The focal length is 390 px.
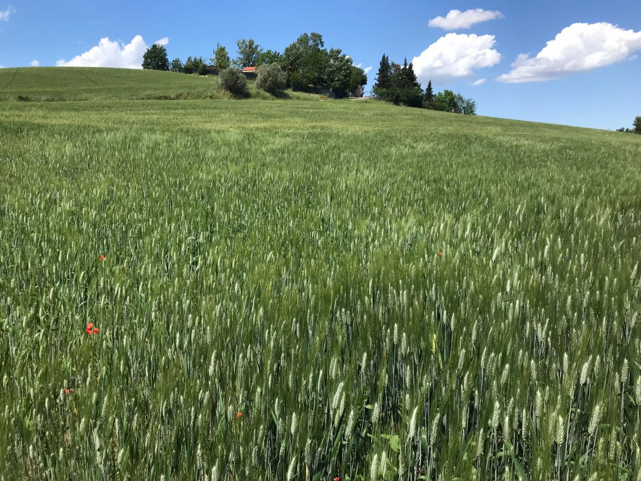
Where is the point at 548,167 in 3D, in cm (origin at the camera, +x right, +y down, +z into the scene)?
(506, -163, 871)

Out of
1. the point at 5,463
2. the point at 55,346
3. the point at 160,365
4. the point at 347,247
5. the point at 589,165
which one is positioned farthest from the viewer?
the point at 589,165

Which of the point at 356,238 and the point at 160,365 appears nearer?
the point at 160,365

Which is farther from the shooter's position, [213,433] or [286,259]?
[286,259]

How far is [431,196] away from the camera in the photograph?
18.1 ft

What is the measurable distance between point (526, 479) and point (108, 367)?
5.12 feet

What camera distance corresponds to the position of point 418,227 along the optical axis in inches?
154

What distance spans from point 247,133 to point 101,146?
18.2 ft

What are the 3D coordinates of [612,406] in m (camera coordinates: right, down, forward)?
(0.94, 0.54, 1.26)

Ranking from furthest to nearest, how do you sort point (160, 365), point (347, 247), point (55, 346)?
point (347, 247), point (55, 346), point (160, 365)

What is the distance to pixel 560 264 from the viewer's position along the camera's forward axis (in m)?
2.78

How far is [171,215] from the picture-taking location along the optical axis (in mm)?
4191

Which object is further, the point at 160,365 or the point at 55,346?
the point at 55,346

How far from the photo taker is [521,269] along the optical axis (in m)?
2.52

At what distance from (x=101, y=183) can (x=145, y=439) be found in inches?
201

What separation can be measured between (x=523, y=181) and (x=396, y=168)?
2194 millimetres

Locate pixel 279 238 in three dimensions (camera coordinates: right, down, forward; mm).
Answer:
(-367, -22, 3523)

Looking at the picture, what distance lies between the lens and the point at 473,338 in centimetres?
162

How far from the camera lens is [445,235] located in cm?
364

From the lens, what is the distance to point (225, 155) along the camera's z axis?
8.42 m

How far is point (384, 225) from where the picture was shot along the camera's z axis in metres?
3.91

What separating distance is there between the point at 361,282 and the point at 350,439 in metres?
1.29

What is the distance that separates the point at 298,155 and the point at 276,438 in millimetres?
8014
